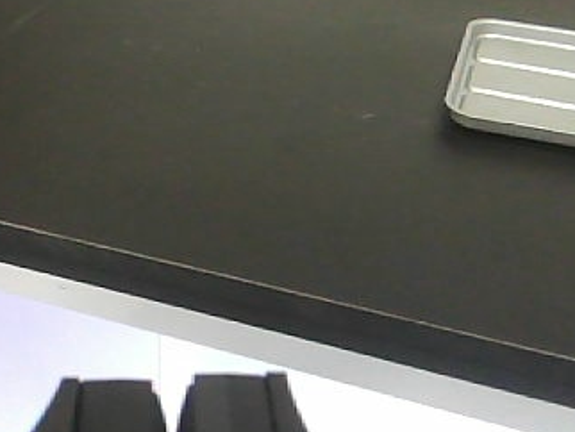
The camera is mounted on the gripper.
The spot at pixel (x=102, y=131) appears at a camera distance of 46.2 centimeters.
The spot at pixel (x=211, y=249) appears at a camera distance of 38.4 centimeters.
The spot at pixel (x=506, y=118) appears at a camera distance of 50.1 centimeters.
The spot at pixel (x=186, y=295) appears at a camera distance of 38.2 centimeters.
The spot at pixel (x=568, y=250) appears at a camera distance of 40.5 centimeters.
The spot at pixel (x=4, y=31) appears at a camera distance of 56.2 centimeters.
